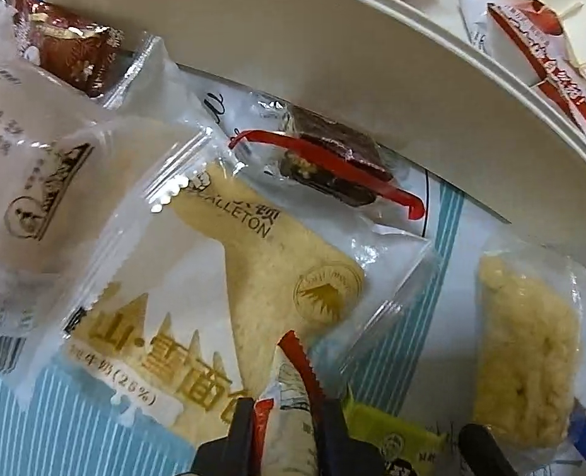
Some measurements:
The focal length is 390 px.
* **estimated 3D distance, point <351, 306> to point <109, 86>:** 0.13 m
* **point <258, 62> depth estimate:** 0.14 m
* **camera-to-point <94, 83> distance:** 0.13 m
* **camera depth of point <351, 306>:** 0.14 m
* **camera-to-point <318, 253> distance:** 0.13 m
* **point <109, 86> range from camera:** 0.13 m
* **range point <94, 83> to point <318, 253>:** 0.11 m
